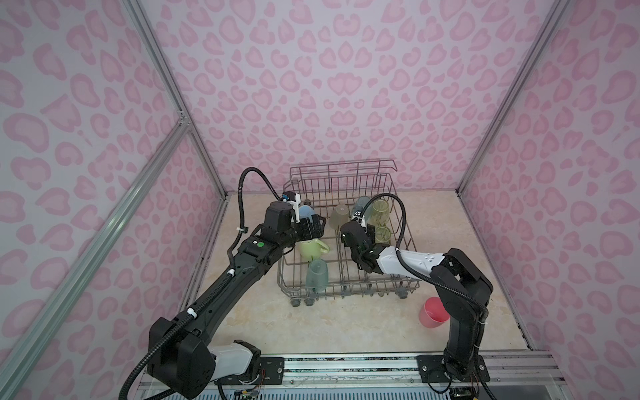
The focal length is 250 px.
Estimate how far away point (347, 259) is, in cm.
95.8
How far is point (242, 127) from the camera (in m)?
1.00
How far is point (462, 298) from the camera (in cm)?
46.0
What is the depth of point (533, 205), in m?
0.85
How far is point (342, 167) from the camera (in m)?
1.15
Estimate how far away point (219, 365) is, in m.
0.52
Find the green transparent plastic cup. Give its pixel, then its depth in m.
(380, 214), 1.005 m
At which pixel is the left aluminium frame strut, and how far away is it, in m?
(87, 265), 0.542 m
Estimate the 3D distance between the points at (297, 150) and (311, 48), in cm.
38.8
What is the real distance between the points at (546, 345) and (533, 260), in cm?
26.7
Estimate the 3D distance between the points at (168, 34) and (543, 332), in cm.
150.1
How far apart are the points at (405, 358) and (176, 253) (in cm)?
86.8
